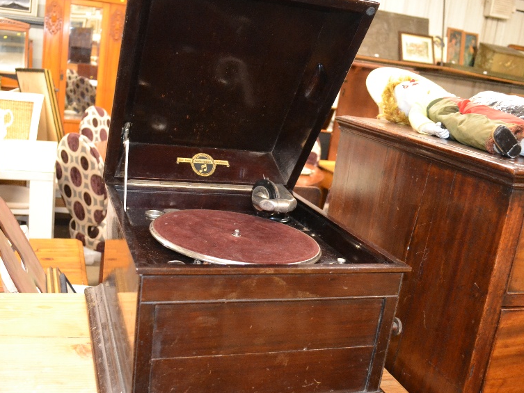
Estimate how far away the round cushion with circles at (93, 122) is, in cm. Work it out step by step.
Opposite edges: (96, 106), (96, 144)
True size ≈ 27.3 cm
Apparent size = 144 − 106 = 38 px
Focal length ≈ 520 px
Depth = focal length × true size ÷ apparent size = 520 × 27.3 ÷ 38 = 373.6 cm
